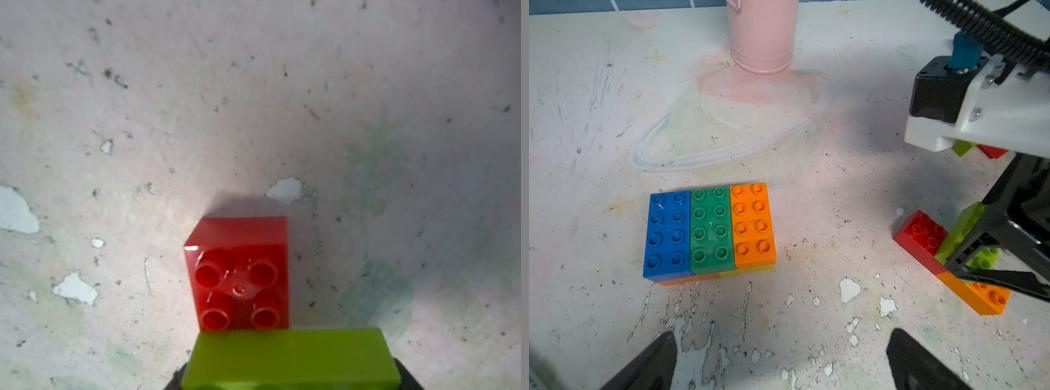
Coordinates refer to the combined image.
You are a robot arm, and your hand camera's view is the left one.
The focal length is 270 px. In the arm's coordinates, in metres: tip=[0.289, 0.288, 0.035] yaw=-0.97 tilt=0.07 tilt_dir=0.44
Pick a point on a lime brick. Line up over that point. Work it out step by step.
Lime brick: at (291, 377)
Going straight down, the gripper lands at: (285, 370)
Gap right in the picture ≈ 0.002 m
Gap up in the picture ≈ 0.021 m (measured in the arm's xy plane; from this camera angle, the point appears below the landing spot)
Picture right, in the arm's axes = (cos(yaw), sin(yaw)) = (cos(-0.97), sin(-0.97)) = (0.565, -0.825)
Picture up, in the arm's axes = (-sin(yaw), cos(yaw)) = (0.825, 0.565)
Move = gap right × picture right + gap up × picture up = 0.002 × (0.565, -0.825) + 0.021 × (0.825, 0.565) = (0.018, 0.010) m
Goal = tip + move = (0.289, 0.288) + (0.018, 0.010) = (0.307, 0.298) m
Length of the move = √(0.018² + 0.010²) = 0.021 m
Lined up already (within 0.02 m)? 0.021 ≥ 0.02, so no
